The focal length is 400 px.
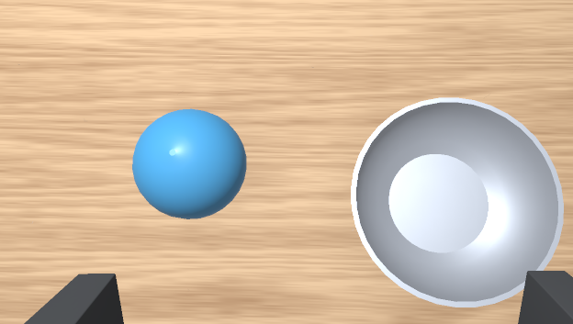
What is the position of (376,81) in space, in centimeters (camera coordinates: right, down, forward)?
(6.5, -5.8, 28.2)

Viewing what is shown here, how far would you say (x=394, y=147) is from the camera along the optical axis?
0.26 m

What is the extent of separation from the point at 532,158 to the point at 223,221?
200 millimetres

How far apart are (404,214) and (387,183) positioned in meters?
0.02

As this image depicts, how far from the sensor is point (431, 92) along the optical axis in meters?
0.28

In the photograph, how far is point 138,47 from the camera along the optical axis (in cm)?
29.9

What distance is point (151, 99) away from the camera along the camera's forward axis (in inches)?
11.44

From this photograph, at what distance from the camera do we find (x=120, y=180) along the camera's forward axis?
281 mm

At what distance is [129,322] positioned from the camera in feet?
0.86

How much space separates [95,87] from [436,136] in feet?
0.80

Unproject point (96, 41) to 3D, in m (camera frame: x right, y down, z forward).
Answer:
(-0.142, -0.090, 0.302)

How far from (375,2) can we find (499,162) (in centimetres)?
14.6

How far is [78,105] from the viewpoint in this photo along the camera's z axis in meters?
0.29

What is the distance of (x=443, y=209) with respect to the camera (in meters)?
0.26
